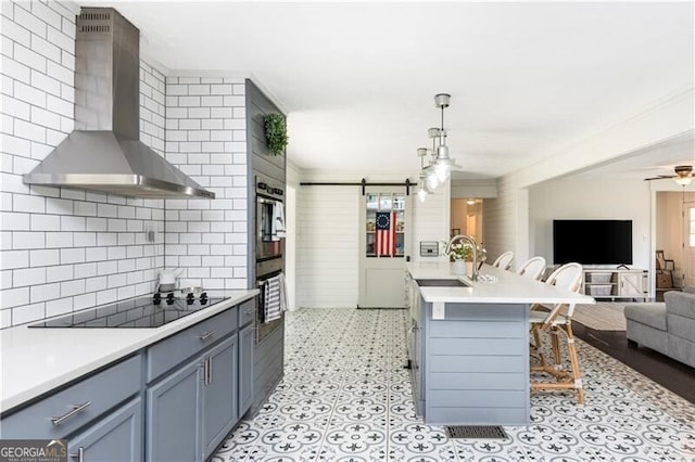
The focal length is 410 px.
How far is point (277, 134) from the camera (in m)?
3.309
